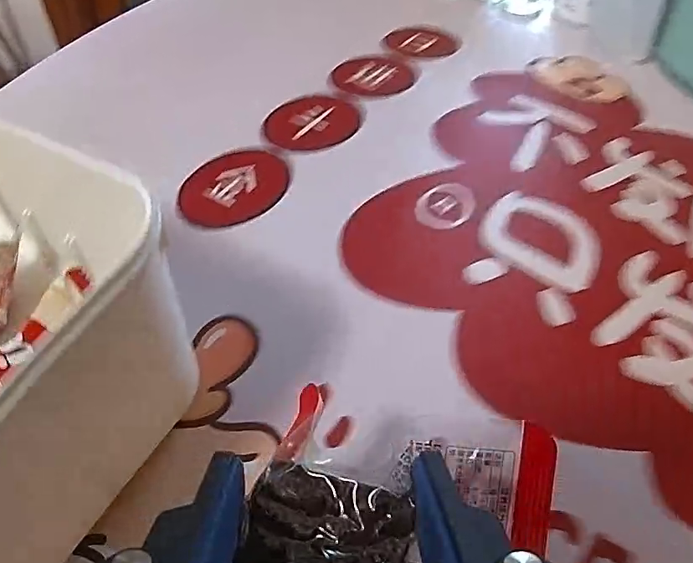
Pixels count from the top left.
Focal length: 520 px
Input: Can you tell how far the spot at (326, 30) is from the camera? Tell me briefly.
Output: The spot at (326, 30) lies at roughly 377 mm from the camera.
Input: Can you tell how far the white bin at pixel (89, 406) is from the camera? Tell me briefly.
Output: The white bin at pixel (89, 406) lies at roughly 123 mm from the camera.
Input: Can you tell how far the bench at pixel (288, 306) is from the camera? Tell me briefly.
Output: The bench at pixel (288, 306) lies at roughly 212 mm from the camera.
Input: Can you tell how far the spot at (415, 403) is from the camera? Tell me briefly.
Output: The spot at (415, 403) lies at roughly 185 mm from the camera.
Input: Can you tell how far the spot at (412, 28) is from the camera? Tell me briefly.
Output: The spot at (412, 28) lies at roughly 379 mm from the camera.
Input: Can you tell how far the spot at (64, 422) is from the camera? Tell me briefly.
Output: The spot at (64, 422) lies at roughly 115 mm from the camera.
